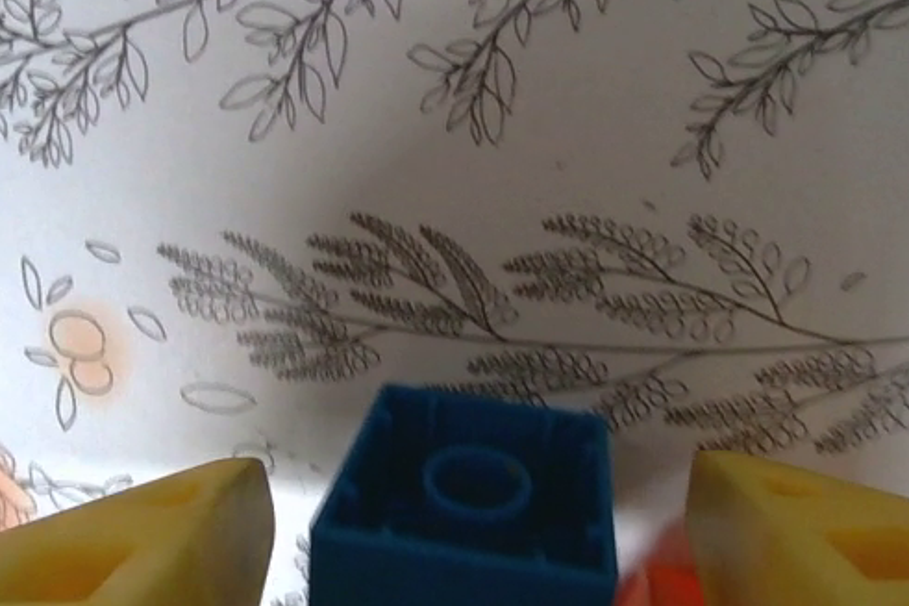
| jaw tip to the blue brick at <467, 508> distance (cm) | 1.2 |
